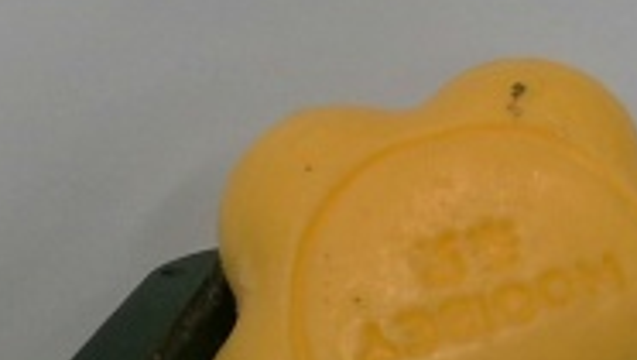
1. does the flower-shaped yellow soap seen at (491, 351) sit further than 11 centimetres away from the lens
No
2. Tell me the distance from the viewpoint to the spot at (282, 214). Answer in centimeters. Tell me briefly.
7.5 centimetres or so.
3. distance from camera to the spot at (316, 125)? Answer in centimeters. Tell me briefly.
Roughly 8.1 centimetres.
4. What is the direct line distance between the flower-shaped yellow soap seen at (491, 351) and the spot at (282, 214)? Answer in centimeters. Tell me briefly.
I'd say 2.5 centimetres.
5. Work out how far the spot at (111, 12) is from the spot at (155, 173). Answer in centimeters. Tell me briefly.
It's about 3.4 centimetres.
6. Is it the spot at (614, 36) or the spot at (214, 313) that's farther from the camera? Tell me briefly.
My answer is the spot at (614, 36).
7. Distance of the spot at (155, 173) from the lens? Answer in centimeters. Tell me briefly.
Looks like 12.2 centimetres.
